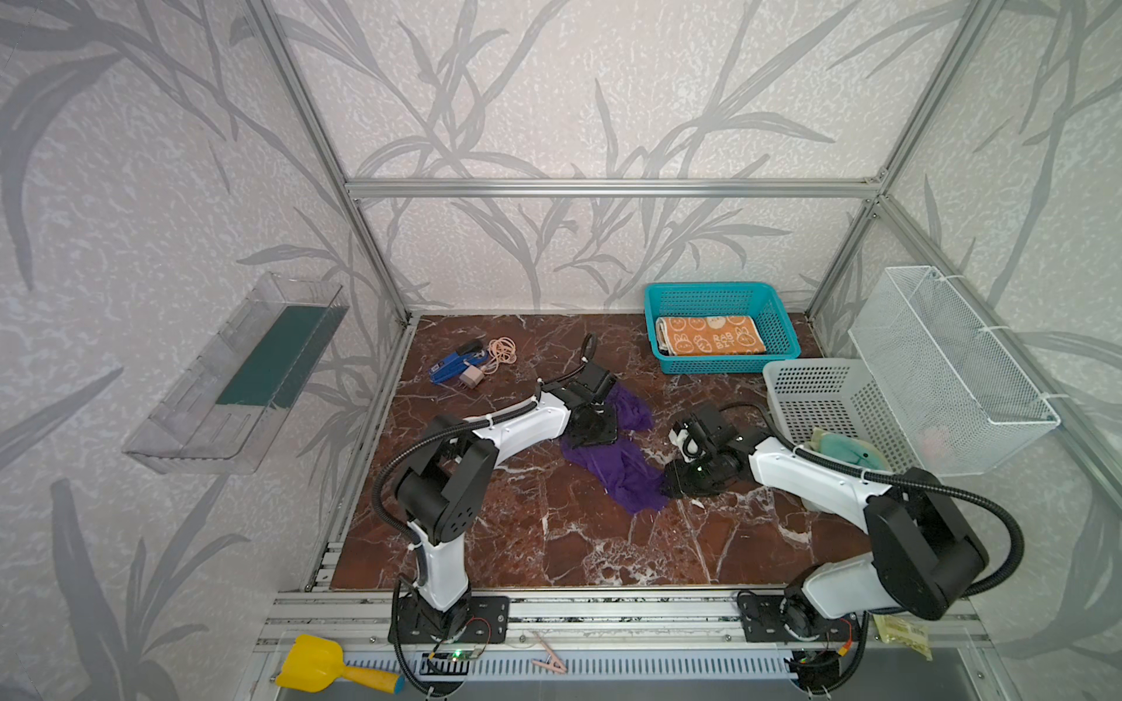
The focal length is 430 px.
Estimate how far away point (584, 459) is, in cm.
94.0
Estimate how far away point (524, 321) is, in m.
1.239
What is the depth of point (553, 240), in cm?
111.1
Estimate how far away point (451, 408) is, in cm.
105.3
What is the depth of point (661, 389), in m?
1.087
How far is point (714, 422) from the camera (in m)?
0.724
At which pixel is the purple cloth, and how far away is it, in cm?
(623, 469), 90.2 cm
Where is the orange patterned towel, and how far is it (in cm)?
(679, 335), 114.0 cm
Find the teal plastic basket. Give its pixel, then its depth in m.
(759, 301), 1.195 m
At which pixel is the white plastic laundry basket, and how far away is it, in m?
(795, 398), 1.064 m
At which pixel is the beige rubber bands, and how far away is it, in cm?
(502, 350), 114.7 cm
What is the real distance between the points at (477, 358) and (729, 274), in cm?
73.0
